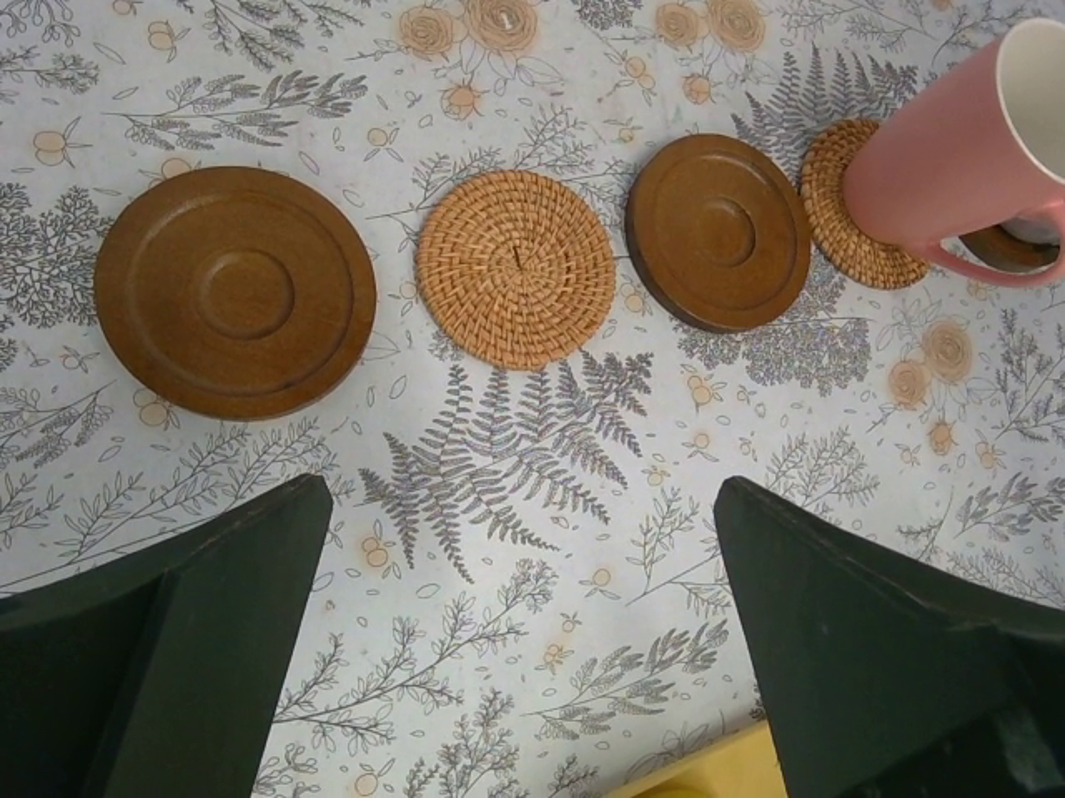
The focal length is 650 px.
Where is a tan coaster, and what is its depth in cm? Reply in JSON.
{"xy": [516, 258], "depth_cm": 31.3}
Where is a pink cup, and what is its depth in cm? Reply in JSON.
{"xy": [967, 158], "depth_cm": 29.7}
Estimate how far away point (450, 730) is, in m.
0.28
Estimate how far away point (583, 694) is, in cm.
30.0
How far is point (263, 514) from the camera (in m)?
0.12
